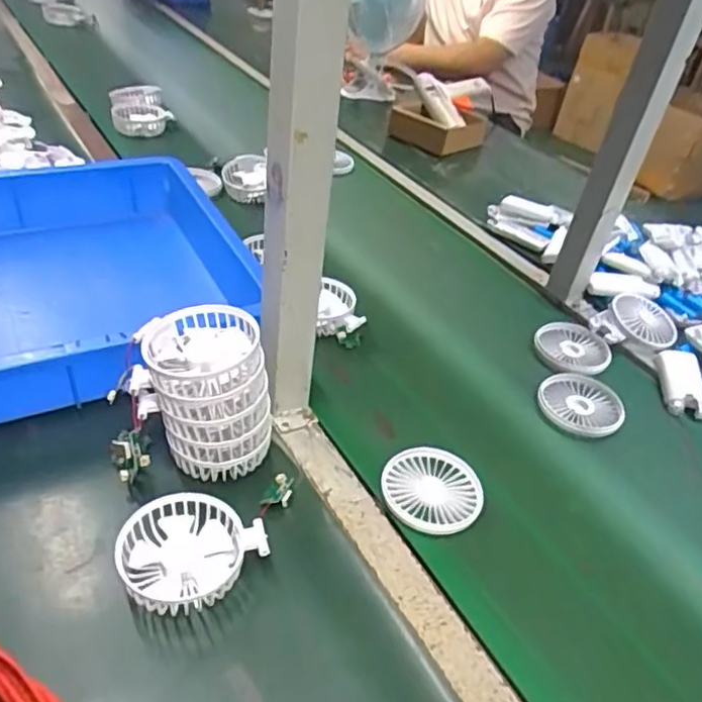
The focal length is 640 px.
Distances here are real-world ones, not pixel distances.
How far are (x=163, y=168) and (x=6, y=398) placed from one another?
393mm

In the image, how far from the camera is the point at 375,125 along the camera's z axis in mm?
1225

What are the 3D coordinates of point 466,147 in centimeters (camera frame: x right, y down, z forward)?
(22.0, -38.7, 121.9)

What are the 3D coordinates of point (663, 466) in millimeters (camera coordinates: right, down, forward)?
(309, 114, 632)

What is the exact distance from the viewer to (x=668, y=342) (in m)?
0.760

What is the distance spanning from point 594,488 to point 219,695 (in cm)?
38.2

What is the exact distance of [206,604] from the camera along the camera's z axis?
46.2 centimetres

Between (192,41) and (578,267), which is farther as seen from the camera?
(192,41)

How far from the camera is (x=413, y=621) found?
0.468 m

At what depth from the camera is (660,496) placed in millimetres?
607

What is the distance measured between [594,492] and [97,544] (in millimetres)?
440

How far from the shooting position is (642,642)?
494mm

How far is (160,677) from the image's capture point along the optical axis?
429 millimetres

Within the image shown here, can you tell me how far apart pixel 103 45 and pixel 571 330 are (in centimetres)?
141.8

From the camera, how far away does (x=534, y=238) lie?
95.1 centimetres

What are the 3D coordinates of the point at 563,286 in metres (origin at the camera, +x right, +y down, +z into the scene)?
(0.278, -0.085, 0.838)

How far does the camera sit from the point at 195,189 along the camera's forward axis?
0.819 metres

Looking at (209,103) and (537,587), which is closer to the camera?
(537,587)

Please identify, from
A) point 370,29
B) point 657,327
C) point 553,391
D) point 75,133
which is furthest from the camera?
point 370,29

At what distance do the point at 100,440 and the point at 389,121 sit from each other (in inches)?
32.71

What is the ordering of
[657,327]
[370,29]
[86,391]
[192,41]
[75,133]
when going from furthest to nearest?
[192,41] → [370,29] → [75,133] → [657,327] → [86,391]

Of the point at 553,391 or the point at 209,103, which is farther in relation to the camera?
the point at 209,103

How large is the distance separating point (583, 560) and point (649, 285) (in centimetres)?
43.1
